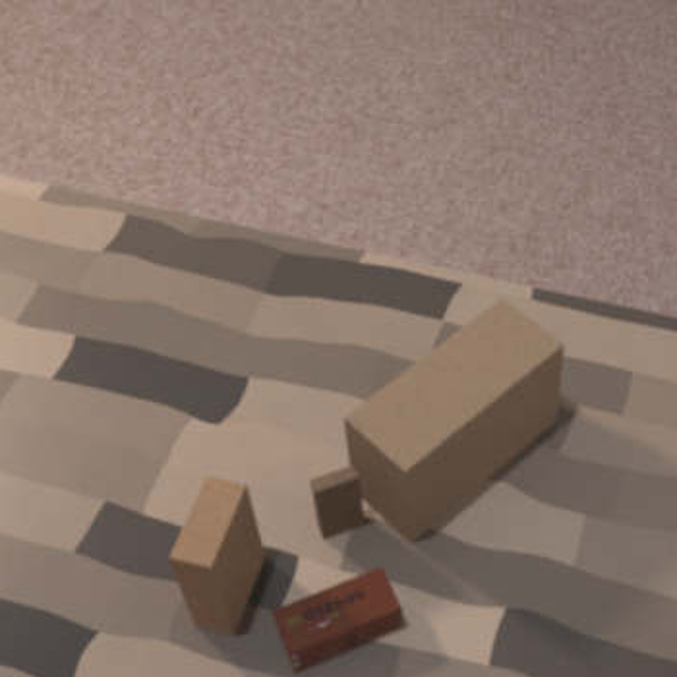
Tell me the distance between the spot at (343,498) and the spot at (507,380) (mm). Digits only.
121

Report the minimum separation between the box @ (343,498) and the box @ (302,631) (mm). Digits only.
43

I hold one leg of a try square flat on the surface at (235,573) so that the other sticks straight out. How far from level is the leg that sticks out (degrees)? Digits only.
0

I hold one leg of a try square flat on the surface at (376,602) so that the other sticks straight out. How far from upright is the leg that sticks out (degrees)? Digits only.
0

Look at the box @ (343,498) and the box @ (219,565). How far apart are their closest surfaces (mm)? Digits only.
37

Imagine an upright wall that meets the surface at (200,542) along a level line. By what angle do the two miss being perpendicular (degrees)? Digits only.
0

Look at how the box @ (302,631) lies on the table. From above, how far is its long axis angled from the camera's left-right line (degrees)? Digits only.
21

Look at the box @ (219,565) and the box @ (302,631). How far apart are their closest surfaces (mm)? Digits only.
23

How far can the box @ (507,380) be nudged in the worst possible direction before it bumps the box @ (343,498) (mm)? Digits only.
8

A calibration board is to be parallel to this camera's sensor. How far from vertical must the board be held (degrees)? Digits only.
50

